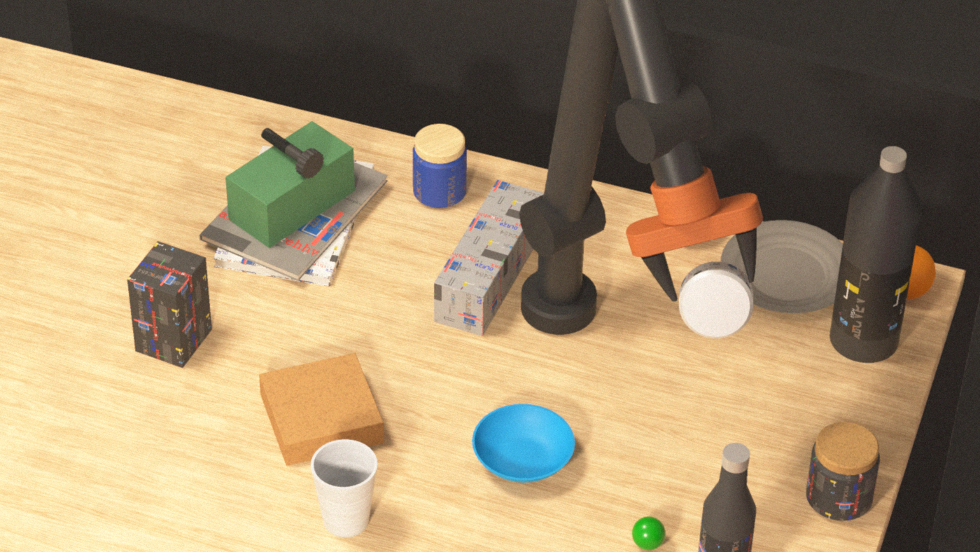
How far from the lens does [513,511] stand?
3.11 metres

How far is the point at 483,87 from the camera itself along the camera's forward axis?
12.430ft

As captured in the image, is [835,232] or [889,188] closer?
[889,188]

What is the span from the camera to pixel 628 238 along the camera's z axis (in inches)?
117.02

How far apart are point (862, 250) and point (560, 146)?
0.39 meters

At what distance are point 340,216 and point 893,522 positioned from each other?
1.17m

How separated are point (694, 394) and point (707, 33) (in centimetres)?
59.4

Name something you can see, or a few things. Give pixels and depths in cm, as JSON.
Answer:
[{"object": "can", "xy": [716, 300], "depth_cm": 298.7}, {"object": "box", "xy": [285, 192], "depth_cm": 335.4}]

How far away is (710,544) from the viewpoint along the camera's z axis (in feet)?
9.66

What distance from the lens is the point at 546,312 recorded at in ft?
10.82

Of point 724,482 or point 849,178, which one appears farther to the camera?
point 849,178

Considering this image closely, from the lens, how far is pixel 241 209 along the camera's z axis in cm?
338.9

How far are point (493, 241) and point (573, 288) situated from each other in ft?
0.41

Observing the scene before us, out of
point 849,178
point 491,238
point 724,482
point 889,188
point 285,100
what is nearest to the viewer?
point 724,482

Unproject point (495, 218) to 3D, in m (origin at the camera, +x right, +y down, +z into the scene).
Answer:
(0.007, -0.074, 3.371)

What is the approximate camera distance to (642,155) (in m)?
2.92

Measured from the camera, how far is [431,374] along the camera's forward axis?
128.65 inches

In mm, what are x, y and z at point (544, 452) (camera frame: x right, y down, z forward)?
(66, 214, 3171)
